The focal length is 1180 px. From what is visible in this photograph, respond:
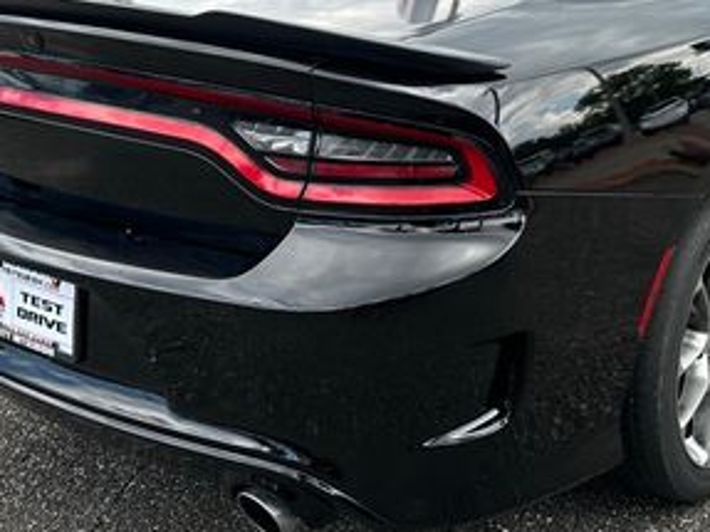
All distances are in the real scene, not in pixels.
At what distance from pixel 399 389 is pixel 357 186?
1.15 feet

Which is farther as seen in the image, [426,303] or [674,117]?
[674,117]

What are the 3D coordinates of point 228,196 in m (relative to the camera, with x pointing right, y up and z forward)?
(-0.22, 0.12, 2.08)

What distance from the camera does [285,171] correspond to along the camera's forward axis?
2026 millimetres

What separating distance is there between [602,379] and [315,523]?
60 centimetres

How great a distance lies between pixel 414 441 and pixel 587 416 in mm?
398

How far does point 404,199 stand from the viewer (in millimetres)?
1972

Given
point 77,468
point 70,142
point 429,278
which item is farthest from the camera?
point 77,468

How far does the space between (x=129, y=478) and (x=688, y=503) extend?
1.33 m

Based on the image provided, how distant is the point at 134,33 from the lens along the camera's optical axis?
2.13 m

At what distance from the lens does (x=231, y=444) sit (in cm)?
215

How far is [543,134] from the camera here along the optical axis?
6.67 feet

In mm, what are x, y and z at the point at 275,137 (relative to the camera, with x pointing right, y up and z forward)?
(-133, 219, 2022)

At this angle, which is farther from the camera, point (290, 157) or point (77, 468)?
point (77, 468)

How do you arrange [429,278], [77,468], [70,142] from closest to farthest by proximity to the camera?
[429,278] → [70,142] → [77,468]

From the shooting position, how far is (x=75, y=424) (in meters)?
2.36

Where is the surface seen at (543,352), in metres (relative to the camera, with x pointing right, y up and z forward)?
(0.34, -0.16, 2.10)

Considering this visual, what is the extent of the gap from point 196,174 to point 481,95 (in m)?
0.52

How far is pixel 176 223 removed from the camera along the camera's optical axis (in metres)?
2.19

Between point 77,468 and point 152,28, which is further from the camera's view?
point 77,468

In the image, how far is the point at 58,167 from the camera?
7.71 feet

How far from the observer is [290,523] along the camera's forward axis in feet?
7.02

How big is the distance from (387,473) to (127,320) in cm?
55
